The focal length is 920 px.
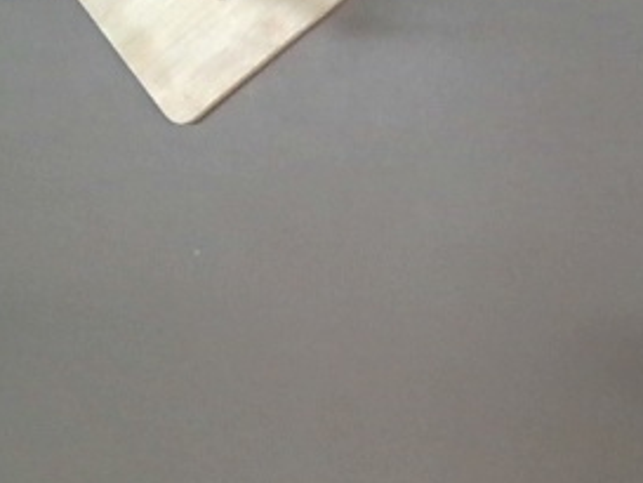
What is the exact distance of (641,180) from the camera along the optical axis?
1.930 feet

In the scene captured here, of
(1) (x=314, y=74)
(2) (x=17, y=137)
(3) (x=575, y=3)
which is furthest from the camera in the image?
(2) (x=17, y=137)

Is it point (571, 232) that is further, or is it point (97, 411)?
point (97, 411)

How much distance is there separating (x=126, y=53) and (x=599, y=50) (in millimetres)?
326

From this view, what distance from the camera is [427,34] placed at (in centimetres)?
61.2

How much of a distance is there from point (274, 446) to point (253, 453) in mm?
17

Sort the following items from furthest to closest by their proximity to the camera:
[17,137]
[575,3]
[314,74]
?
[17,137] > [314,74] > [575,3]

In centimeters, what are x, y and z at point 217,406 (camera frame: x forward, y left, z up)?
(68.3, 7.4, -12.0)

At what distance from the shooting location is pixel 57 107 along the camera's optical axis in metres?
0.684

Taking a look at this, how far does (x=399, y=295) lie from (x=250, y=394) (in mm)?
133

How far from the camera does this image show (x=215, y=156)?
659 mm

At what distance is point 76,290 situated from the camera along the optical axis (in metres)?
0.698

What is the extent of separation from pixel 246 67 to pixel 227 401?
24.1 centimetres

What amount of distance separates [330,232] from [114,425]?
223 mm

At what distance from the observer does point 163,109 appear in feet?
2.153

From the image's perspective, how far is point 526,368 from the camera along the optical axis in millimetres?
623

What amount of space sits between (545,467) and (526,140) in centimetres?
23.0

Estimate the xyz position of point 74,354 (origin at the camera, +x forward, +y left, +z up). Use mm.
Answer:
(705, 181, -84)

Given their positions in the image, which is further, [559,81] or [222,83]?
[222,83]

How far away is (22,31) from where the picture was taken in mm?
683

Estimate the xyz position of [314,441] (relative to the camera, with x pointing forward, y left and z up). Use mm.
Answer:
(668, 4, -145)

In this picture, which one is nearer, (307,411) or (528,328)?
(528,328)

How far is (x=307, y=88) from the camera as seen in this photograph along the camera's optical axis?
63.6 cm
